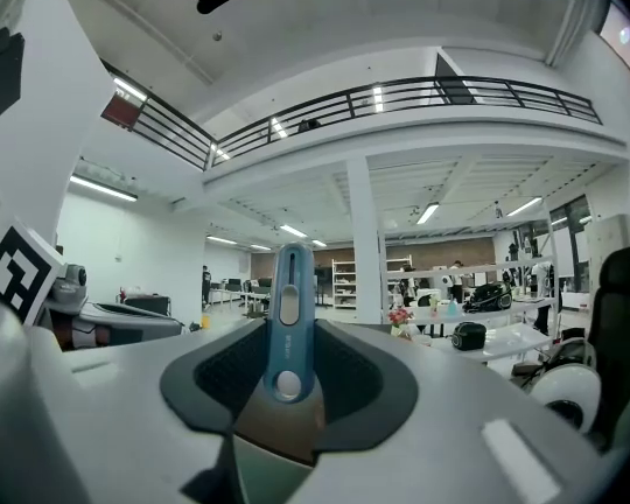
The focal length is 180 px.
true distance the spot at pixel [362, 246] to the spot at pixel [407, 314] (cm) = 74
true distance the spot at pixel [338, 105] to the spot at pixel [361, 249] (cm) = 209
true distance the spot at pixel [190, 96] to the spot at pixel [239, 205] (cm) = 317
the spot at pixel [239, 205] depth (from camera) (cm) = 329
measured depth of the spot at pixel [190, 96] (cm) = 266
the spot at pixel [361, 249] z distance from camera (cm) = 157
